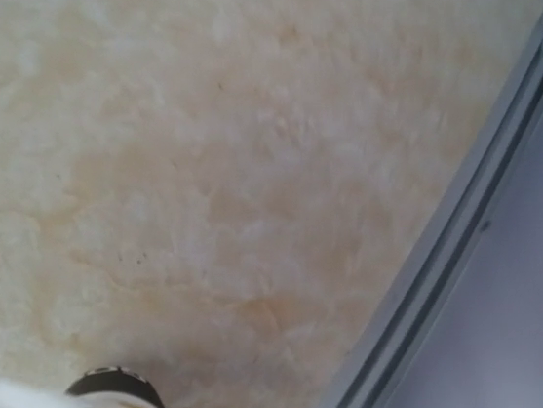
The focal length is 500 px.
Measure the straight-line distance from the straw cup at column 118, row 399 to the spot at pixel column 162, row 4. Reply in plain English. About 0.266 meters apart.
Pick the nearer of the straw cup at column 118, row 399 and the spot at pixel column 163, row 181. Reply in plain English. Looks like the straw cup at column 118, row 399.
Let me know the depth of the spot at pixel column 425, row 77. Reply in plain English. 0.397 meters from the camera.
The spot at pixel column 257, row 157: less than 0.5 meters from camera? Yes.
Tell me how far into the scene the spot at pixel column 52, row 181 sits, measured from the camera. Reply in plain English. It's about 0.312 meters away.
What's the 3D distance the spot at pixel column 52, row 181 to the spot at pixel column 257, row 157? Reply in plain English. Close to 0.142 meters.
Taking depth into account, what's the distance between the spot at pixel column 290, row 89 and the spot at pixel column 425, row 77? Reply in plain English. Around 0.121 meters.
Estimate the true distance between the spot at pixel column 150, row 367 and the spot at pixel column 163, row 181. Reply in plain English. Roughly 0.126 meters.
